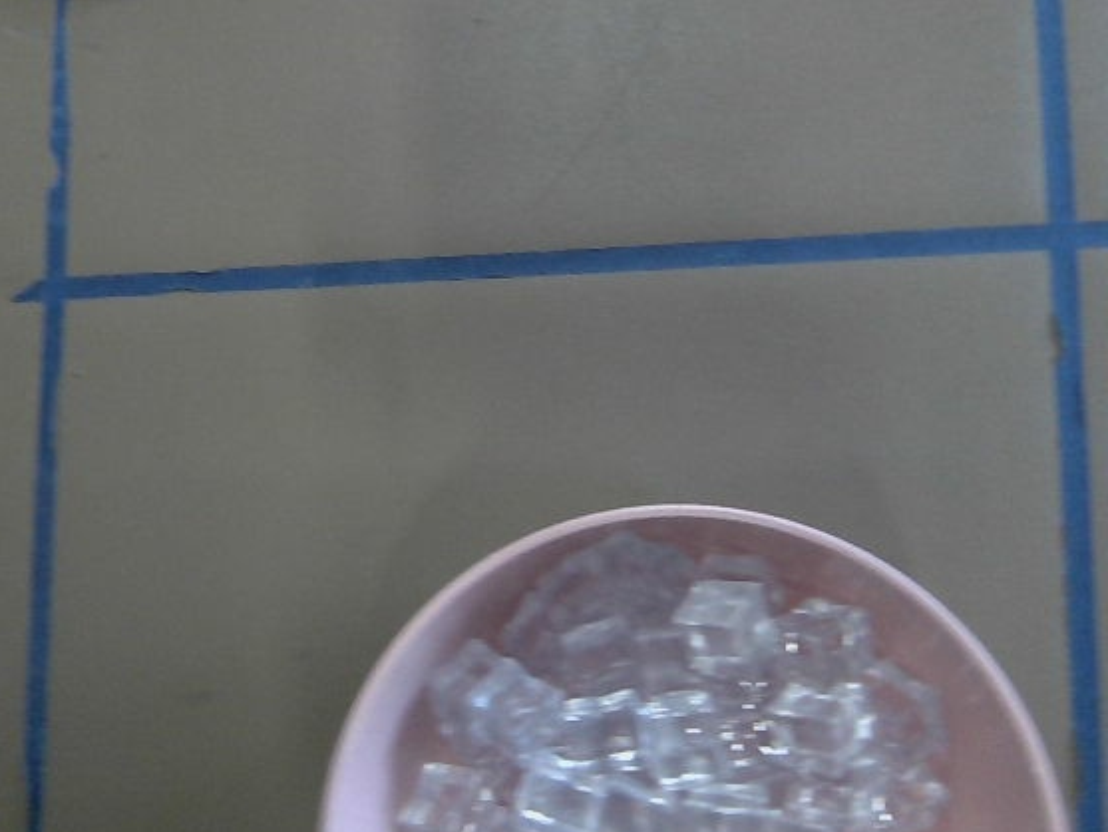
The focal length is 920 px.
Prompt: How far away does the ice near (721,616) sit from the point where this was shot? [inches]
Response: 11.1 inches

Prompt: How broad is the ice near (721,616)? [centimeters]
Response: 2.4 centimeters

